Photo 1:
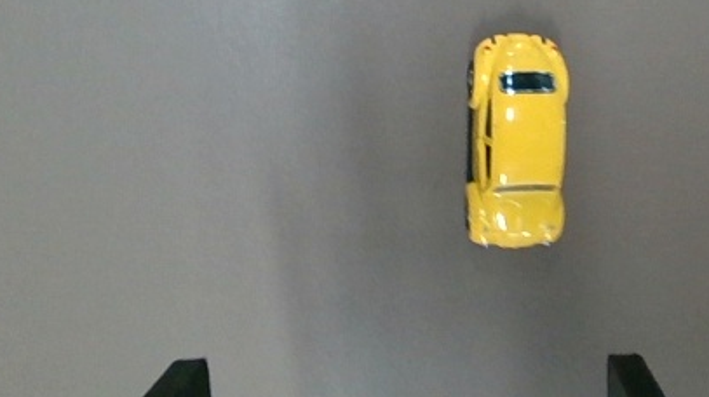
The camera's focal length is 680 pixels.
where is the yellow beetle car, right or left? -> right
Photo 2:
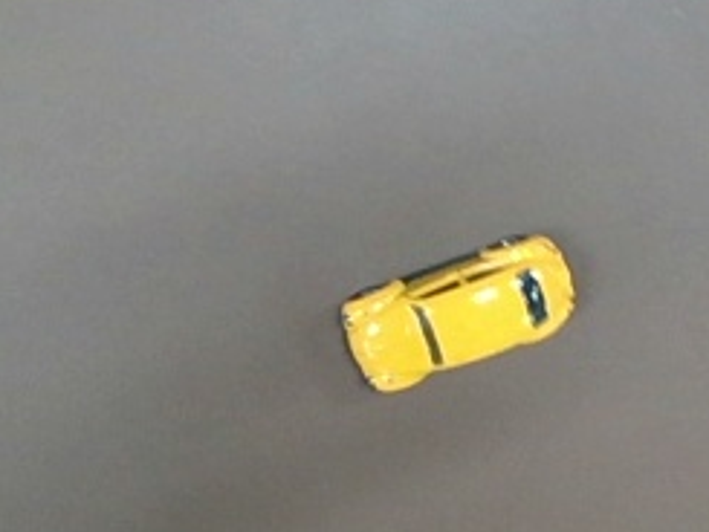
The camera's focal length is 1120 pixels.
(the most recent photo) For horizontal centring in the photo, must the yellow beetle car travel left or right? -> left
